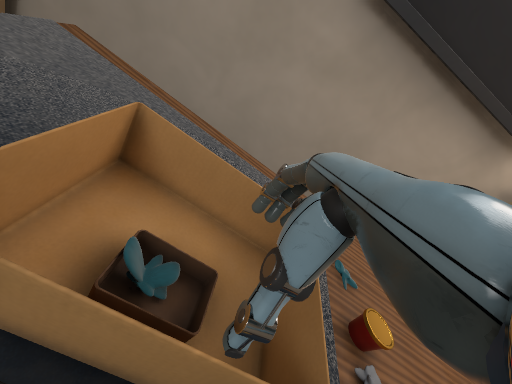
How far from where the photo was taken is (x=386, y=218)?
68mm

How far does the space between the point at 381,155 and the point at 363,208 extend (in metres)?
1.45

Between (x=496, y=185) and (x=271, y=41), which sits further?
(x=496, y=185)

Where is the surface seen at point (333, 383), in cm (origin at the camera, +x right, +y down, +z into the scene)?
(14.2, 35.0, 41.2)

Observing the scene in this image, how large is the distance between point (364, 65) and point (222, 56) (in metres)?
0.72

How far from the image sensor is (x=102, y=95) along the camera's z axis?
56.2cm

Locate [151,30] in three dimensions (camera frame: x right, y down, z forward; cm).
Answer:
(-54.9, -84.8, 118.3)

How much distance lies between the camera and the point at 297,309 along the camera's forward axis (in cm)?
35.2

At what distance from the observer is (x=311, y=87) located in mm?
1202

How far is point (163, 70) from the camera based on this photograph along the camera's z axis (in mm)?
1277

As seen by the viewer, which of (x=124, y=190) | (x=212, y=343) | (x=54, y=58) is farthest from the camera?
(x=54, y=58)

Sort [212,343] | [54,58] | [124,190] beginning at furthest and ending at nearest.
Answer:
[54,58]
[124,190]
[212,343]

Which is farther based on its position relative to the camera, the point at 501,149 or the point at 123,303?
the point at 501,149

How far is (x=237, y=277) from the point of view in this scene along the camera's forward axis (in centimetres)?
43.5

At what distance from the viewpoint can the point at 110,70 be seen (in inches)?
25.94

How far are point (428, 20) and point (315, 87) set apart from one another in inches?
19.70

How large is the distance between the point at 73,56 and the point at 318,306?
82.3cm

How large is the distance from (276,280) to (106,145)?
0.39 m

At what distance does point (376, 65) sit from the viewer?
43.56 inches

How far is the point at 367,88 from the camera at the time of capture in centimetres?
116.3

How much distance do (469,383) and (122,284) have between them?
1.06m

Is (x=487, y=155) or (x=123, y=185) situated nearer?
(x=123, y=185)

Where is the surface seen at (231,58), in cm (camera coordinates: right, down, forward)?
(-13.0, -70.6, 119.1)
